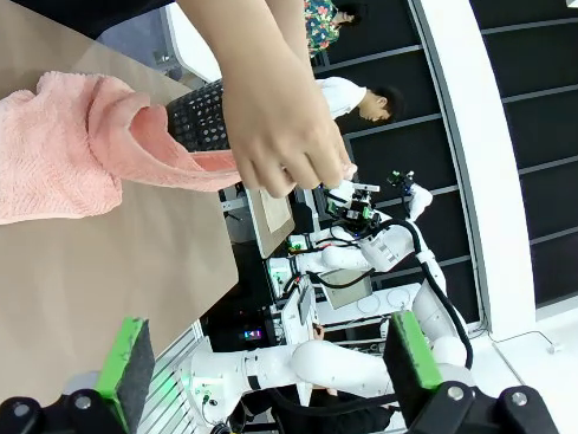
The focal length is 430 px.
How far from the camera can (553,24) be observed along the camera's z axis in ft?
12.764

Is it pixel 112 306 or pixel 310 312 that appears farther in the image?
pixel 310 312

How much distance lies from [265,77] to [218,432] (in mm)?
1038

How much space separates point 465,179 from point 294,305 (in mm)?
3024

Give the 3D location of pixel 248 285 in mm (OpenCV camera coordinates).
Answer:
(-194, 334, 2068)

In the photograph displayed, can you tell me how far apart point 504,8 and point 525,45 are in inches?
18.63

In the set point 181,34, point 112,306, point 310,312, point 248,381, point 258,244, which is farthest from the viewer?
point 310,312

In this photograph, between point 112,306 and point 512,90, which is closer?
point 112,306

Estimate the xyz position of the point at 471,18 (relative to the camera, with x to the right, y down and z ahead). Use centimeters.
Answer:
(203.4, -217.3, 410.6)

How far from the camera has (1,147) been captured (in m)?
0.426

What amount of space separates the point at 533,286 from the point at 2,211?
5119mm

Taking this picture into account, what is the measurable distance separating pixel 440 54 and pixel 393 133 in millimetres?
1049

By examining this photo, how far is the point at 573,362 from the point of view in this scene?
337.0 centimetres

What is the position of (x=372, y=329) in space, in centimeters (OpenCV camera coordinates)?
(96.6, 128.7, 475.5)

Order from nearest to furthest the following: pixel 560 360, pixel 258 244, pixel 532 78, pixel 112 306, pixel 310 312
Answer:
pixel 112 306 → pixel 258 244 → pixel 310 312 → pixel 560 360 → pixel 532 78

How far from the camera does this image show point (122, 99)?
600 millimetres

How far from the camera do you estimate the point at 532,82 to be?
160.35 inches

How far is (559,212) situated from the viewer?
4.235 meters

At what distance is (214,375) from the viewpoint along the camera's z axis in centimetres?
106.5

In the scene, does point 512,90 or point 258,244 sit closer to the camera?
point 258,244

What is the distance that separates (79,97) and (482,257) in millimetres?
4688

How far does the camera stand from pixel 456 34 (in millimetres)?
4178

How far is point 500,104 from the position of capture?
4196 millimetres
